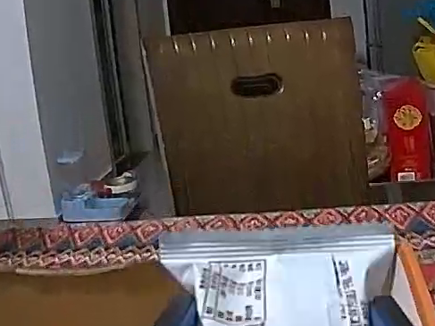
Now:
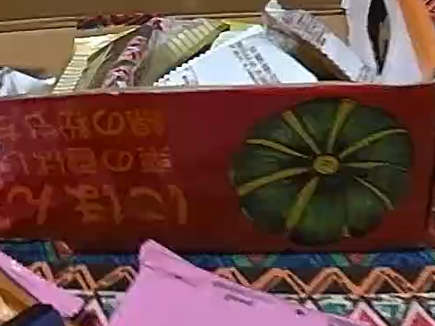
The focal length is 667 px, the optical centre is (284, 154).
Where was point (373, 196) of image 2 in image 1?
out of view
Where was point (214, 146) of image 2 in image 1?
out of view
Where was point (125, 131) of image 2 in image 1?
out of view
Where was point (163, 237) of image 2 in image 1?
out of view
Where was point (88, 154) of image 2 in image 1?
out of view
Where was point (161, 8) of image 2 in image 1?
out of view
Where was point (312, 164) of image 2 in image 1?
out of view
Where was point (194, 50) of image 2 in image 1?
out of view
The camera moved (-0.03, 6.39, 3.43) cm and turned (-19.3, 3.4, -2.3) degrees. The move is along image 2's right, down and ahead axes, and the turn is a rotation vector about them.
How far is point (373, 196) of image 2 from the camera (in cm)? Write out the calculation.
Match in image 1: out of view, so can't triangulate
Depth by eye ≈ 22.1 cm
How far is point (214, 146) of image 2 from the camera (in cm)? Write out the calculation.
Match in image 1: out of view, so can't triangulate
Depth by eye ≈ 20.9 cm
